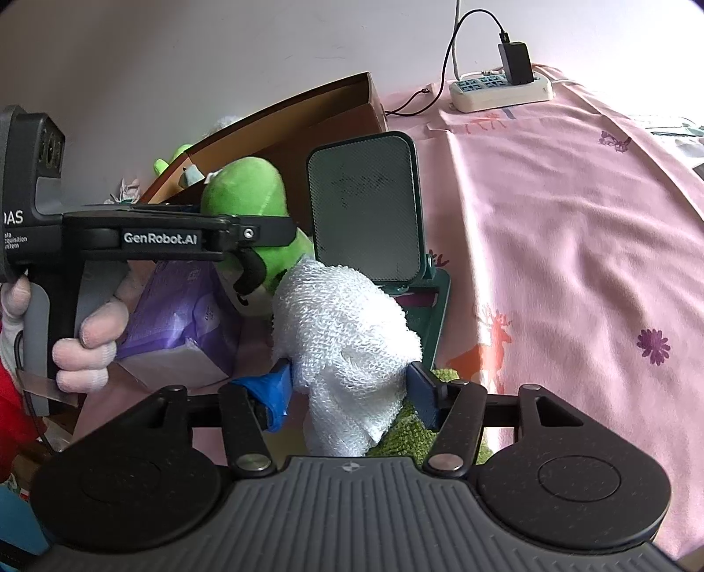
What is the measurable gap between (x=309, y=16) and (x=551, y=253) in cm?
62.5

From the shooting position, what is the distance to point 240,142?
1.440 feet

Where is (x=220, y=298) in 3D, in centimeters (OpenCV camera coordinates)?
(-10.9, 0.9, 25.8)

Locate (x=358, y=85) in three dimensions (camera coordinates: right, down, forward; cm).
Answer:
(0.9, -27.0, 38.1)

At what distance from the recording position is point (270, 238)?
0.180 metres

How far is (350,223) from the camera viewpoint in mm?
179

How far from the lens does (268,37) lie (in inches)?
20.36

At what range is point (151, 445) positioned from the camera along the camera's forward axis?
0.177 feet

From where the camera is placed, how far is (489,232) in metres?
0.245

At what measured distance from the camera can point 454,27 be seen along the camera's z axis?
471 millimetres

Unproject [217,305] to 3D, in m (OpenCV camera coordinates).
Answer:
(-0.109, 0.014, 0.251)

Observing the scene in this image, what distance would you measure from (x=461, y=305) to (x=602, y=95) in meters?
0.749

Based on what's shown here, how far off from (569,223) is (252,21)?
677 mm

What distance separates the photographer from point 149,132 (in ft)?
2.184

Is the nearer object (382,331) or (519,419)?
(519,419)

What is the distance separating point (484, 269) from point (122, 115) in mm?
917

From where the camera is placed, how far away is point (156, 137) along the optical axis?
67.8 cm

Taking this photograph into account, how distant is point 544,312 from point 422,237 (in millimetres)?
97

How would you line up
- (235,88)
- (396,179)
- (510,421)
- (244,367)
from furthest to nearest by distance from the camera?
1. (235,88)
2. (244,367)
3. (396,179)
4. (510,421)

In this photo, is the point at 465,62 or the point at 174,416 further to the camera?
the point at 465,62

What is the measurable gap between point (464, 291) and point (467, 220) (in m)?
0.071

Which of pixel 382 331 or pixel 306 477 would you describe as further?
pixel 382 331

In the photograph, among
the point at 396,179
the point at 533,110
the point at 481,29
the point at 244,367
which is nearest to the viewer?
the point at 396,179
